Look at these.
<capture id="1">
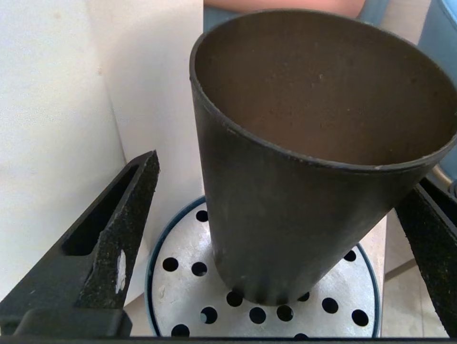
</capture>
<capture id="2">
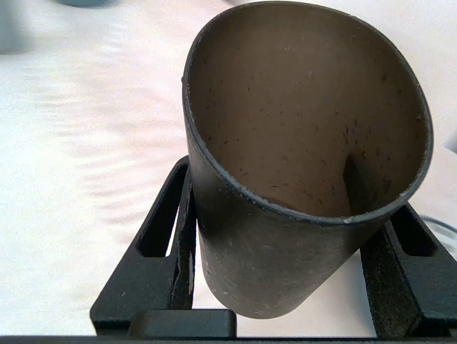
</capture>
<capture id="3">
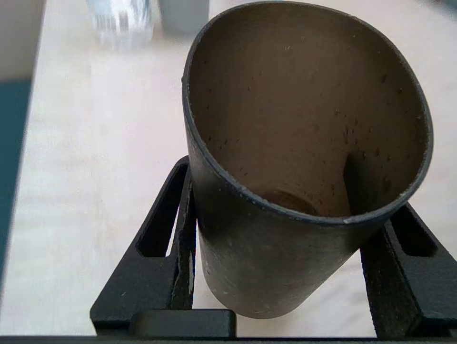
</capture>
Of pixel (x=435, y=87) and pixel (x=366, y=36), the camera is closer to pixel (x=366, y=36).
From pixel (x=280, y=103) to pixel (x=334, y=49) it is 3 centimeters.
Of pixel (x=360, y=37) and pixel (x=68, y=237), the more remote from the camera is pixel (x=68, y=237).
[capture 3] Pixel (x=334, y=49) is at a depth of 13 centimeters.
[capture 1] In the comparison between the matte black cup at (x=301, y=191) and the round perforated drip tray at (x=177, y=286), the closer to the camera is the matte black cup.
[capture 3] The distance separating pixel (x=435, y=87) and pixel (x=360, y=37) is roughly 29 centimeters.
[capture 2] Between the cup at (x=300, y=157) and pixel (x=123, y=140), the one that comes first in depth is the cup at (x=300, y=157).
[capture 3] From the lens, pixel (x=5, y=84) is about 85 centimeters away.
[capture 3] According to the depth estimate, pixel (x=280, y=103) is 15 centimeters from the camera.
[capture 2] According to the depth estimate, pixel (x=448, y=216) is 35 centimeters from the camera.
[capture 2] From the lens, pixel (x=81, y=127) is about 39 centimeters away.
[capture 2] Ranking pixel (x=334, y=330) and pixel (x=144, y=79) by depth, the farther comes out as pixel (x=144, y=79).
